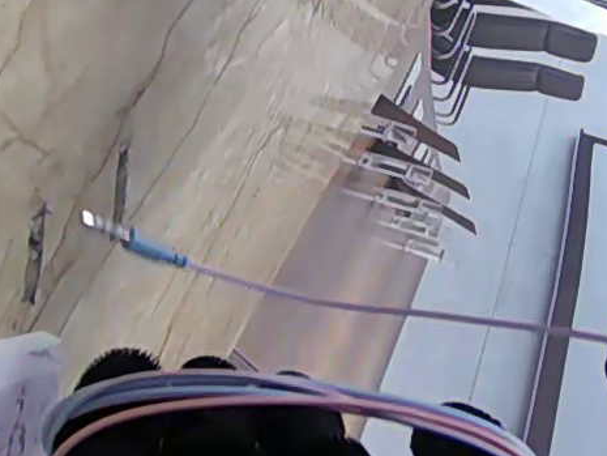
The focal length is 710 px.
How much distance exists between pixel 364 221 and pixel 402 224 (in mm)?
49

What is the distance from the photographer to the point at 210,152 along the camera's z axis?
394 mm

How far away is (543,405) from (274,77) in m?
0.469

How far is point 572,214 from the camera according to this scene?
37.52 inches

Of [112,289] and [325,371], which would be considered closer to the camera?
[112,289]

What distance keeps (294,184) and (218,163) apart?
217 mm

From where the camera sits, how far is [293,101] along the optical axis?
0.513 m

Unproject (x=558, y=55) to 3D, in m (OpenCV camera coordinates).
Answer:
(0.449, -0.303, 1.208)

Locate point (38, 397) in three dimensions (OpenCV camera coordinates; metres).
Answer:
(-0.097, 0.062, 0.275)

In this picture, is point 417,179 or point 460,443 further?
point 417,179

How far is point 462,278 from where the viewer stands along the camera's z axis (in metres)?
0.825

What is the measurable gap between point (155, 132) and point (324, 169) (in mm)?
414

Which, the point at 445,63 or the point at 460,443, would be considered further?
the point at 445,63

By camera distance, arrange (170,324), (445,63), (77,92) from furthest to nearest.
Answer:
(445,63) > (170,324) > (77,92)

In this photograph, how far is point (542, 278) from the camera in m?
0.853

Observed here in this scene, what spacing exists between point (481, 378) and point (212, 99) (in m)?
0.488

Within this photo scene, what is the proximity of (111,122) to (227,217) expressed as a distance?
0.202 meters

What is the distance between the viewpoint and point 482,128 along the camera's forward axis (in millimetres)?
1077

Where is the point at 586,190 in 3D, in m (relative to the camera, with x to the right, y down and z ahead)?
(0.408, -0.055, 0.999)

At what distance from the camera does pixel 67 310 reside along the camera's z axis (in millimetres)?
303

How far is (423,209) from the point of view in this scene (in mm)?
904

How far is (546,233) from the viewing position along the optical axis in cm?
91.6

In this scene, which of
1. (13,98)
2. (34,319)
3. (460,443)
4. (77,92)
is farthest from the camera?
(34,319)
